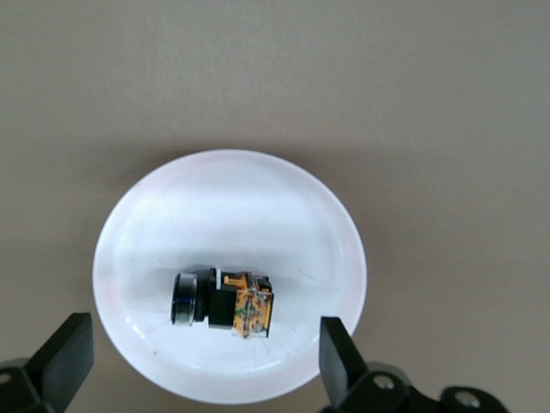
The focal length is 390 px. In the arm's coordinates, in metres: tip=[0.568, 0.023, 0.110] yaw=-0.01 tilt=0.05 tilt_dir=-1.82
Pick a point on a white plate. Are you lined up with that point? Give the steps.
White plate: at (226, 210)
Going straight down, the gripper lands at: (219, 242)
Error right in the picture ≈ 0.006 m
Error up in the picture ≈ 0.024 m
Picture right, in the arm's axes = (cos(yaw), sin(yaw)) = (cos(-0.01), sin(-0.01)) = (1.000, -0.010)
Picture up, in the arm's axes = (-sin(yaw), cos(yaw)) = (0.010, 1.000)
Move = error right × picture right + error up × picture up = 0.006 × (1.000, -0.010) + 0.024 × (0.010, 1.000) = (0.006, 0.024) m
Goal = tip + move = (0.568, 0.023) + (0.006, 0.024) = (0.574, 0.047) m
Length of the move = √(0.006² + 0.024²) = 0.025 m
Lined up (within 0.02 m)? 0.025 ≥ 0.02, so no
